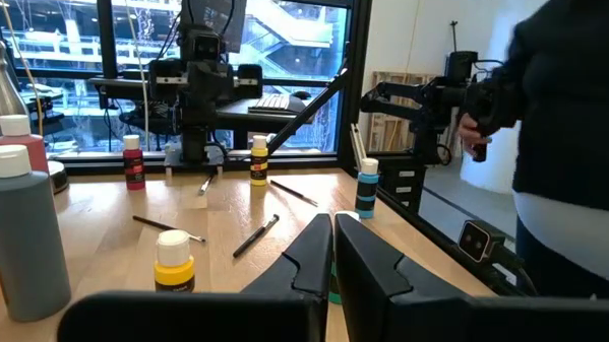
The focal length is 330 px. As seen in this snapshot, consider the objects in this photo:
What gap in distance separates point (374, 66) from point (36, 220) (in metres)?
3.576

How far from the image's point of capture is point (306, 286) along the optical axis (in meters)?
0.060

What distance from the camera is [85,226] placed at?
1.552 ft

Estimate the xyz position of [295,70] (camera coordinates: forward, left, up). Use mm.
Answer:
(3634, 104, 1112)

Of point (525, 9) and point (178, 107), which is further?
point (525, 9)

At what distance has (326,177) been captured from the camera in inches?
29.73

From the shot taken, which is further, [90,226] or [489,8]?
[489,8]

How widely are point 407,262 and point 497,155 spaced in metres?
3.666

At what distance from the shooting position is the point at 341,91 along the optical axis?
0.782 meters

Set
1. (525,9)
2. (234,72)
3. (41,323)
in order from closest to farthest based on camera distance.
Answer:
(41,323) < (234,72) < (525,9)

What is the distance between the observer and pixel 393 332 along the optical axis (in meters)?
0.056

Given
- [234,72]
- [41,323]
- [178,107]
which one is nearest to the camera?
[41,323]

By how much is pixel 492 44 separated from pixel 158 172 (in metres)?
3.891

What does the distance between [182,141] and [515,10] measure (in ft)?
12.440

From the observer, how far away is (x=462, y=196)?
308.5 cm

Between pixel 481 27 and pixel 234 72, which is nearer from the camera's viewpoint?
pixel 234 72

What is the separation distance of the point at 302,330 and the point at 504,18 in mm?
4217

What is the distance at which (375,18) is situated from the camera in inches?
132.01

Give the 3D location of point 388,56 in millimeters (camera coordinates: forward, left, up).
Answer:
(3516, -898, 1227)

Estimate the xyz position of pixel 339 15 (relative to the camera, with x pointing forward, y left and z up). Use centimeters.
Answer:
(360.5, -37.7, 170.9)

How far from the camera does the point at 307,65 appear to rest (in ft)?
12.005

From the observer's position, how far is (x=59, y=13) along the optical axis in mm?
2740

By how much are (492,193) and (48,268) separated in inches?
140.34
